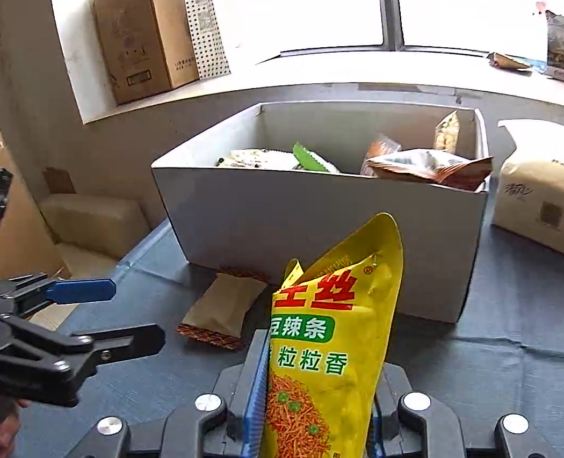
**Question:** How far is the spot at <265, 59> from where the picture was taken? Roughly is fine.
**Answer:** ~95cm.

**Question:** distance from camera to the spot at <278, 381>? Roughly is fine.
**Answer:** ~9cm.

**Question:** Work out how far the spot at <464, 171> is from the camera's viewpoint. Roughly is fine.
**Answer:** ~18cm.

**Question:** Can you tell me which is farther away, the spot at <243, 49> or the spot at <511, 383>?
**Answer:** The spot at <243, 49>.

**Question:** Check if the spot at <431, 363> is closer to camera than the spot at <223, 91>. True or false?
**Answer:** True.

